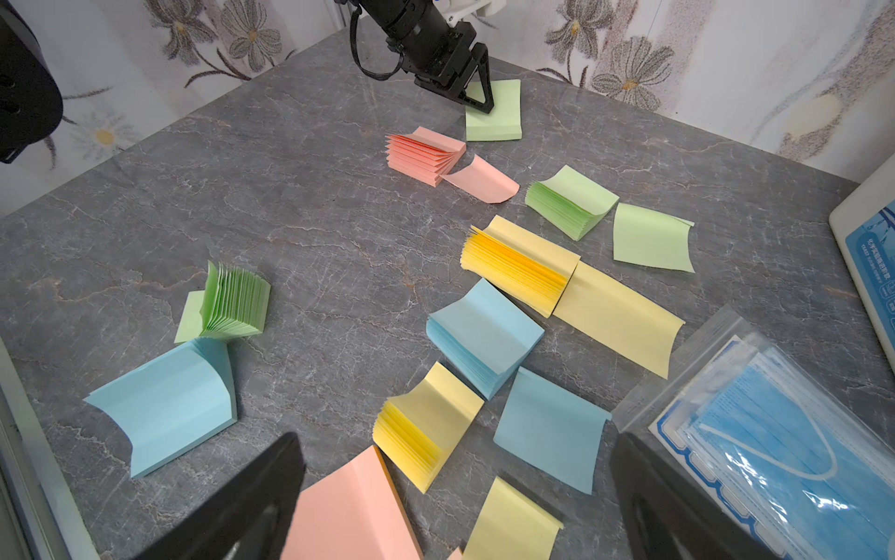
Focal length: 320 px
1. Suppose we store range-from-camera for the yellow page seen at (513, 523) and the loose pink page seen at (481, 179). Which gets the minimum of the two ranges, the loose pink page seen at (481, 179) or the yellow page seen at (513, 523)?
the yellow page
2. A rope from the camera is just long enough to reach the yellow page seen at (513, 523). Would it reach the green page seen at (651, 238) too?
no
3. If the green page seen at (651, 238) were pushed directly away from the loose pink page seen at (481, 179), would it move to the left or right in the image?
right
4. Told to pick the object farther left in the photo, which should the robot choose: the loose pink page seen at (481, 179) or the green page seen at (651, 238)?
the loose pink page
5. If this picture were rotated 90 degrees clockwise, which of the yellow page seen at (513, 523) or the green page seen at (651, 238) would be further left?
the yellow page
